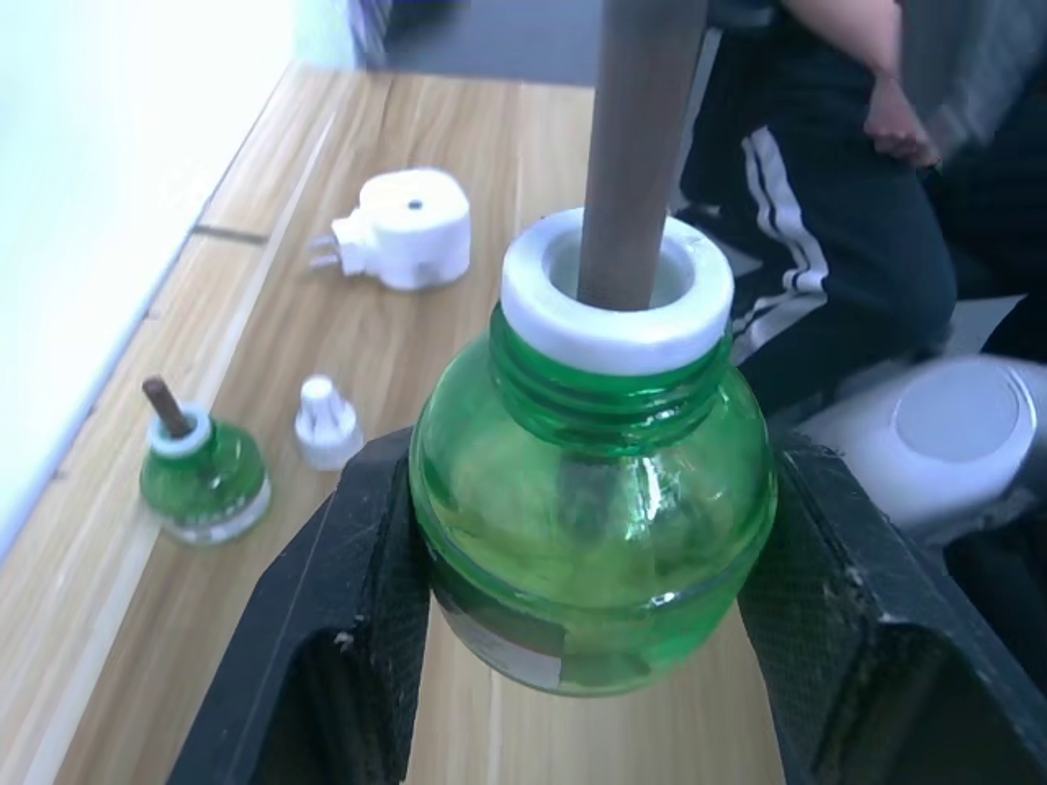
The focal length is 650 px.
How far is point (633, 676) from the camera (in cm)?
7.5
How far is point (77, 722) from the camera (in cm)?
20.7
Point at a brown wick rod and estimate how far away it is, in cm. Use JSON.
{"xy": [643, 131], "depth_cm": 5.5}
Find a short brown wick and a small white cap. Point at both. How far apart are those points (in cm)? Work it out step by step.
Short brown wick: at (164, 406), depth ≈ 20.7 cm
Small white cap: at (328, 422), depth ≈ 25.6 cm
Offset in the image plane ≈ 3.9 cm
Depth offset = 25.6 − 20.7 = 4.9 cm
Total distance = √(offset in the image plane² + depth offset²) = √(3.9² + 4.9²) = 6.3 cm
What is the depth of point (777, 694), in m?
0.074
